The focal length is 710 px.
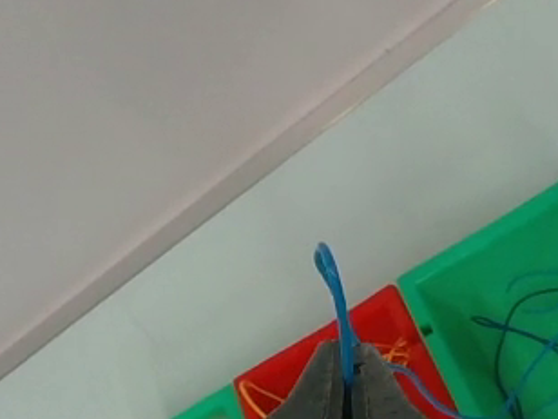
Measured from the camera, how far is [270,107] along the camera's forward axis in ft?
1.83

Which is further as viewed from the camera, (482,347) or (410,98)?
(410,98)

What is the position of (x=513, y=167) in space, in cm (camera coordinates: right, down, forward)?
(15.5, -2.8, 46.1)

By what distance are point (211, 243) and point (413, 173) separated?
180mm

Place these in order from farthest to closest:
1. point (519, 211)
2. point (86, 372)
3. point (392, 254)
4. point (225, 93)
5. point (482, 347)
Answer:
point (86, 372) → point (225, 93) → point (392, 254) → point (482, 347) → point (519, 211)

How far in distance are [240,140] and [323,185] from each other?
0.08 m

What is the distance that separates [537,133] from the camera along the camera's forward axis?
0.46 metres

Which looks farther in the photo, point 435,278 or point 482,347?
point 482,347

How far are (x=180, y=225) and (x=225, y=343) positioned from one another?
0.12 m

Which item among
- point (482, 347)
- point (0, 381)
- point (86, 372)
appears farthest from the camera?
point (0, 381)

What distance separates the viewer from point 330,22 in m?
0.51

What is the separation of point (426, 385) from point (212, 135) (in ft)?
0.89

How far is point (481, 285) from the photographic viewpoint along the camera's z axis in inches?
16.37

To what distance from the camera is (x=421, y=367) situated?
0.38 metres

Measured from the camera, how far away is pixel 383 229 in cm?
50.0

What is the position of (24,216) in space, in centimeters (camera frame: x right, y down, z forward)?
(-18.9, 0.7, 55.3)

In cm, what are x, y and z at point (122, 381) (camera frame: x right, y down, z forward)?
(-12.9, 14.3, 59.2)

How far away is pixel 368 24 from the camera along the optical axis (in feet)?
1.72

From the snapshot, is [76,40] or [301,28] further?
[301,28]

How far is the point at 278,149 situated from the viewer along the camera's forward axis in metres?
0.58

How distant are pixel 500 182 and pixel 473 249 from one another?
0.10 metres

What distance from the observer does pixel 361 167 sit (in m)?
0.53

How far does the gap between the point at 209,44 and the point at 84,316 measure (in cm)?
28.3
